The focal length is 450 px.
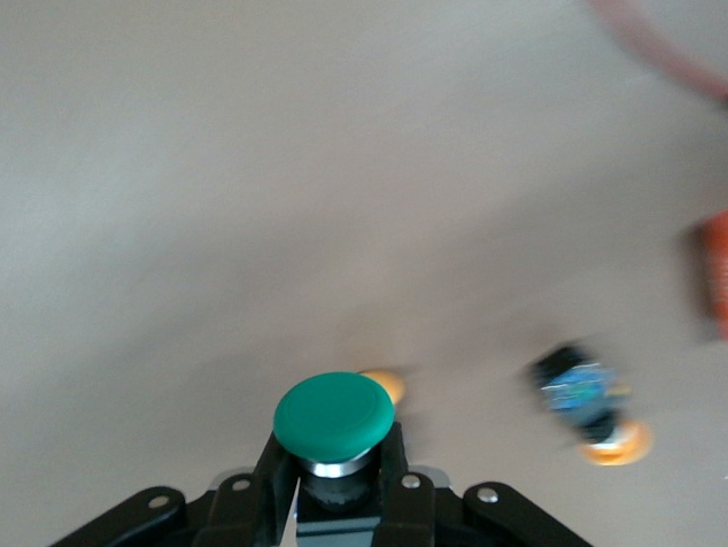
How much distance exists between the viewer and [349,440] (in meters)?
0.127

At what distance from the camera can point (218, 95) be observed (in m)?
0.235

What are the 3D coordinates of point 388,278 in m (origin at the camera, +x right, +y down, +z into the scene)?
(0.015, 0.003, 0.272)

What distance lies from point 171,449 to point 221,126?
0.216 meters

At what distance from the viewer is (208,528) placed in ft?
0.301

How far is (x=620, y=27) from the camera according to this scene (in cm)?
23.4

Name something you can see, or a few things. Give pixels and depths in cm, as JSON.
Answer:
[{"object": "smooth round green-capped button", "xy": [335, 415], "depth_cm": 13.4}]

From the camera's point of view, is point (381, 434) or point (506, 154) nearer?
point (381, 434)

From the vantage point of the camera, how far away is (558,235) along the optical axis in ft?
0.881

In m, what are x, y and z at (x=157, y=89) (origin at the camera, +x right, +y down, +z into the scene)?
(-0.108, -0.096, 0.233)

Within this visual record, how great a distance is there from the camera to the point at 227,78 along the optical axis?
9.16 inches

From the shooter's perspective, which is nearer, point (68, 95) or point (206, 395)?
point (68, 95)

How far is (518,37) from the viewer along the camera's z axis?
23.4 cm

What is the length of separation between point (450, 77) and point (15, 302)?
283 mm

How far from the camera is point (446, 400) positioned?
301 mm

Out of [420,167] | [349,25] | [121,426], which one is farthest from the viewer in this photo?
[121,426]

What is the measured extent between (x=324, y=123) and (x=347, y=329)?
0.405 ft
